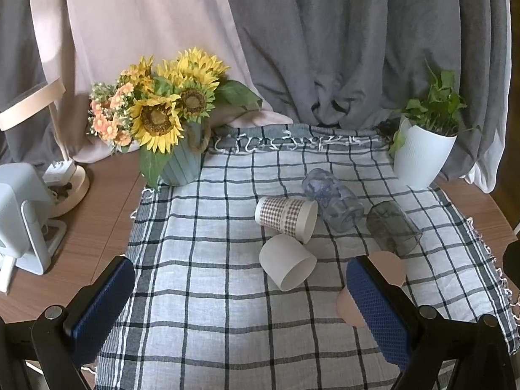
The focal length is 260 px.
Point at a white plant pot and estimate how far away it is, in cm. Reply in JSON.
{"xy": [422, 158], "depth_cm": 44.9}
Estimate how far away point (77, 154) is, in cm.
67.8
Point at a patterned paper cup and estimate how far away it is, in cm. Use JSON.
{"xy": [293, 217], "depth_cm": 40.0}
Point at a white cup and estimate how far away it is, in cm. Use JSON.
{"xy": [286, 260], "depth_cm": 33.7}
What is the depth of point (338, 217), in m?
0.406
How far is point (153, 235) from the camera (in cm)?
45.8
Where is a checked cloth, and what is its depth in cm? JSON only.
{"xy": [206, 342], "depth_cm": 30.8}
